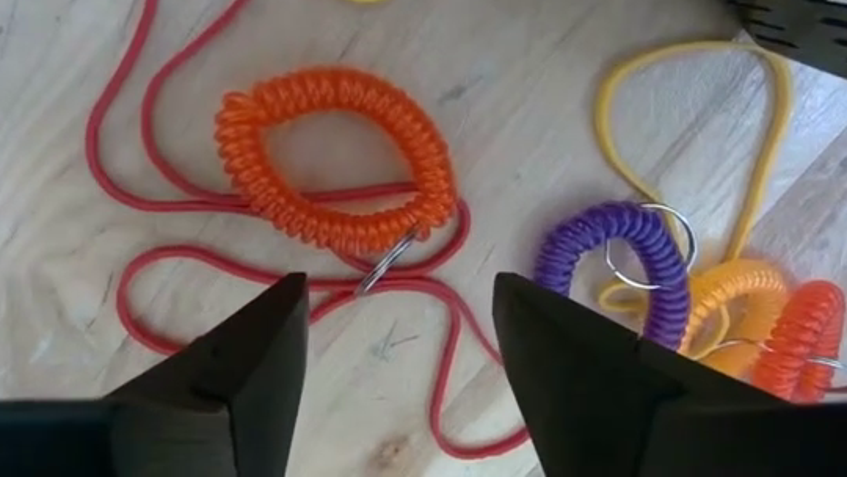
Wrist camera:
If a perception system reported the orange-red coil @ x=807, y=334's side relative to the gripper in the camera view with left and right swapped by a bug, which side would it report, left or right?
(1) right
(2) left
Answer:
(2) left
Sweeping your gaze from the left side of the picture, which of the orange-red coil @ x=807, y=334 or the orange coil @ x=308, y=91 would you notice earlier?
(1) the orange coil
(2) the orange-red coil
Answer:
(1) the orange coil
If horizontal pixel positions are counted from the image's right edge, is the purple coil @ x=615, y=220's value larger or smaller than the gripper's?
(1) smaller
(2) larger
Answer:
(1) smaller
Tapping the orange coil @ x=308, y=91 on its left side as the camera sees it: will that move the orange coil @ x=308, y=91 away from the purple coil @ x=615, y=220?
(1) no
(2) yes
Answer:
(1) no
